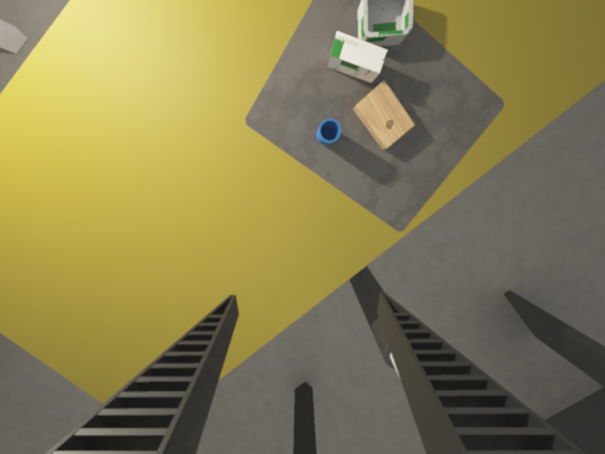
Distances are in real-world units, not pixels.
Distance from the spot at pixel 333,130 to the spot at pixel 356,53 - 12 cm
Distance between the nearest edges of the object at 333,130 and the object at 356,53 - 9 cm
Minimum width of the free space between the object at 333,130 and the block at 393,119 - 5 cm
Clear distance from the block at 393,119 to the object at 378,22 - 6 cm
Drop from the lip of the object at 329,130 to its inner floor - 5 cm
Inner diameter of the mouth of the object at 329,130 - 3 cm
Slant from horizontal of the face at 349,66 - 89 deg
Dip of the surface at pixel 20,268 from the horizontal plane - 0 deg
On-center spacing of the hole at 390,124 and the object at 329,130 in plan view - 11 cm
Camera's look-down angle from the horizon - 75 deg
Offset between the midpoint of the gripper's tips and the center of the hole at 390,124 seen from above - 21 cm
